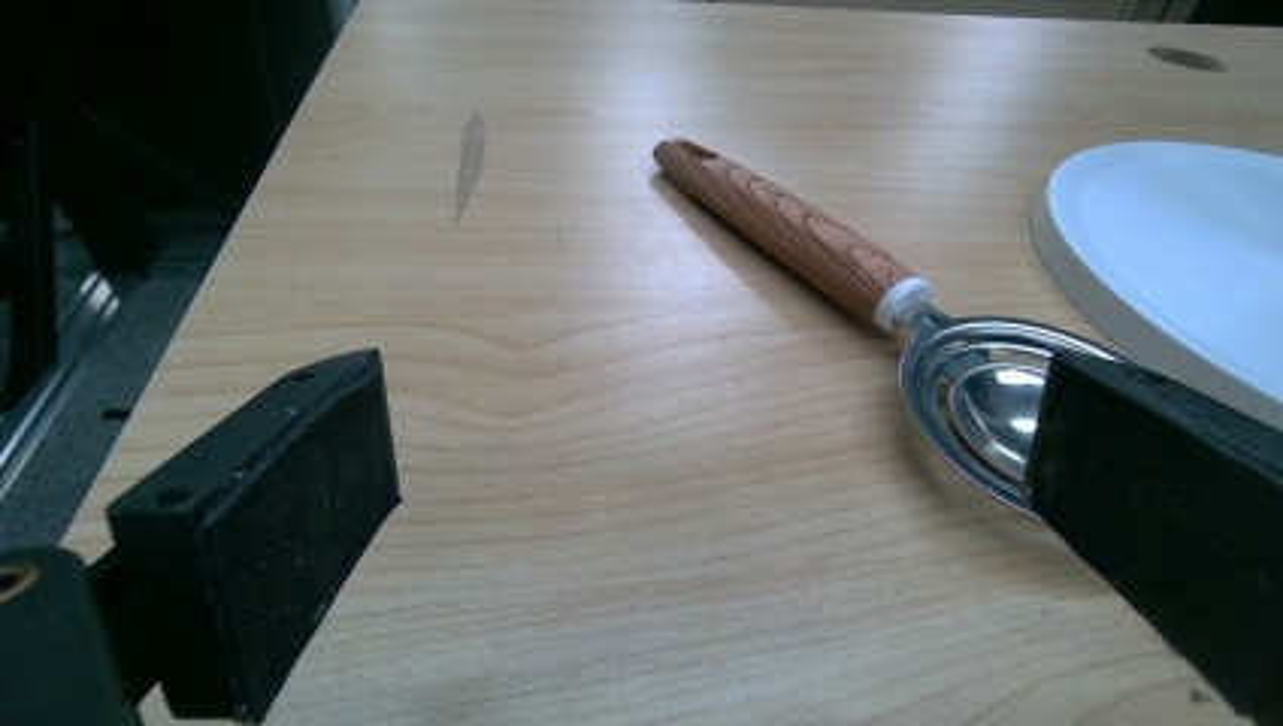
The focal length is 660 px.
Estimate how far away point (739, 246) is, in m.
0.22
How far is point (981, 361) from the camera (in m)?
0.17
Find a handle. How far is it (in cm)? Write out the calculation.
Position in the image: (821, 249)
Endpoints: (772, 252), (807, 203)
Size in pixels = √((807 − 772)² + (252 − 203)²) = 60 px
Physical size ≈ 1.9 cm
Depth = focal length × physical size ÷ size in pixels = 660 × 1.9 ÷ 60 = 20.9 cm
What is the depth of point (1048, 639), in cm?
12.9
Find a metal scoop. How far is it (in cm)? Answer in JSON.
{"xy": [978, 358], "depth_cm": 17.4}
